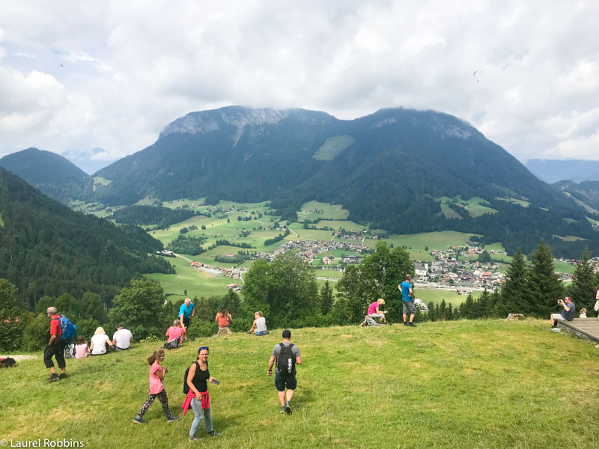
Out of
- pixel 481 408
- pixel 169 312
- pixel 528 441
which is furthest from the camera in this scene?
pixel 169 312

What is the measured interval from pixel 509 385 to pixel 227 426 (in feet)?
36.0

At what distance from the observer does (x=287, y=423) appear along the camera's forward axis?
9570 millimetres

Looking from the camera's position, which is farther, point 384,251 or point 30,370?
point 384,251

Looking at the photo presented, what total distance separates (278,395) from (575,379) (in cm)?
1234

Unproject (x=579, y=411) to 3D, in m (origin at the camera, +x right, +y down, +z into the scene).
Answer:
(8.83, 5.90, 9.50)

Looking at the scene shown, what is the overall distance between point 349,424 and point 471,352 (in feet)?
31.7

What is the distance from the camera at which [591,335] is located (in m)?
16.9

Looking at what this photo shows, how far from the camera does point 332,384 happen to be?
12.8 metres

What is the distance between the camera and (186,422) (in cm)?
1004

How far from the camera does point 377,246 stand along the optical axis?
40.4m

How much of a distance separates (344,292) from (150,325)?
3346cm

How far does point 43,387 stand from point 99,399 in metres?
3.19

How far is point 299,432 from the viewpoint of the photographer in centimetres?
905

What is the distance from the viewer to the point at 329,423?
31.5 feet

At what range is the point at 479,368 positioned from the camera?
13820 millimetres

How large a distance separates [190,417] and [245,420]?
201 cm

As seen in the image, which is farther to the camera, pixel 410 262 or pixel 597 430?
pixel 410 262

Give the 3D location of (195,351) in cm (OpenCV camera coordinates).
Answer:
(-591, 718, 1703)

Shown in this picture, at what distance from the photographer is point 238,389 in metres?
12.5

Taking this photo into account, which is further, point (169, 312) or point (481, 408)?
point (169, 312)

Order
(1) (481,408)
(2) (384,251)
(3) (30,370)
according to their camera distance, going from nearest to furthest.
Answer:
(1) (481,408), (3) (30,370), (2) (384,251)

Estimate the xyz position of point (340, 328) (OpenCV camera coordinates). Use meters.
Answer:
(2.98, 7.63, 21.97)
